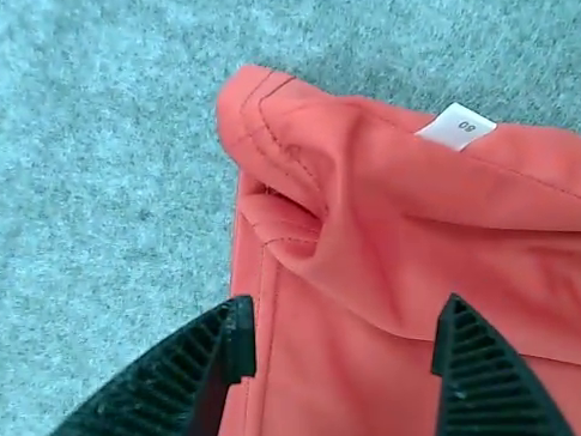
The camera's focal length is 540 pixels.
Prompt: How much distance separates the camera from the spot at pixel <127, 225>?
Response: Approx. 0.190 m.

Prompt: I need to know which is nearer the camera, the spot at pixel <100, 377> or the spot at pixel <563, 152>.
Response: The spot at pixel <563, 152>.

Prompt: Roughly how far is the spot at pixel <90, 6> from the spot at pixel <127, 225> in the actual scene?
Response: Approx. 0.072 m.

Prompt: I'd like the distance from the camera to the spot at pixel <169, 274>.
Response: Approx. 0.195 m.

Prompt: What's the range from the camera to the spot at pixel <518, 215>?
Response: Approx. 0.173 m.

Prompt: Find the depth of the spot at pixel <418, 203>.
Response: Approx. 0.170 m.

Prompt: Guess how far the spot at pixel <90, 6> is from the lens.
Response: Approx. 0.172 m.

